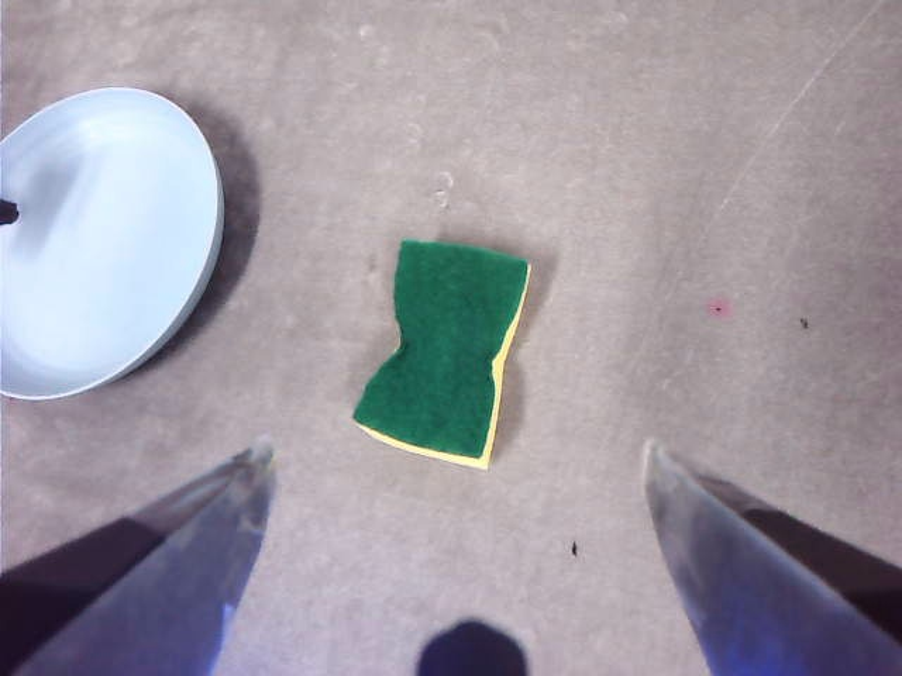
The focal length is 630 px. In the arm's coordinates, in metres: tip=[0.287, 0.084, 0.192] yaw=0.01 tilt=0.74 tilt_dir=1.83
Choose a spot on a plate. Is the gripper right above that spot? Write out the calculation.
Plate: pixel (110, 176)
Spot straight below the gripper: (542, 516)
Offset right in the image ≈ -0.270 m
Offset up in the image ≈ 0.214 m
Image right, in the arm's axes = (cos(yaw), sin(yaw)) = (cos(0.01), sin(0.01)) = (1.000, 0.010)
Image up, in the arm's axes = (-sin(yaw), cos(yaw)) = (-0.010, 1.000)
Move = offset right × image right + offset up × image up = -0.270 × (1.000, 0.010) + 0.214 × (-0.010, 1.000) = (-0.272, 0.211) m
Goal = tip + move = (0.287, 0.084) + (-0.272, 0.211) = (0.015, 0.295) m
Distance to move = √((-0.272)² + 0.211²) = 0.344 m
Lined up (within 0.02 m)? 0.344 ≥ 0.02, so no
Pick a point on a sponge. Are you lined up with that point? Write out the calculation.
Sponge: pixel (430, 402)
Spot straight below the gripper: (542, 516)
Offset right in the image ≈ -0.047 m
Offset up in the image ≈ 0.049 m
Image right, in the arm's axes = (cos(yaw), sin(yaw)) = (cos(0.01), sin(0.01)) = (1.000, 0.010)
Image up, in the arm's axes = (-sin(yaw), cos(yaw)) = (-0.010, 1.000)
Move = offset right × image right + offset up × image up = -0.047 × (1.000, 0.010) + 0.049 × (-0.010, 1.000) = (-0.047, 0.049) m
Goal = tip + move = (0.287, 0.084) + (-0.047, 0.049) = (0.240, 0.133) m
Distance to move = √((-0.047)² + 0.049²) = 0.068 m
Lined up (within 0.02 m)? 0.068 ≥ 0.02, so no
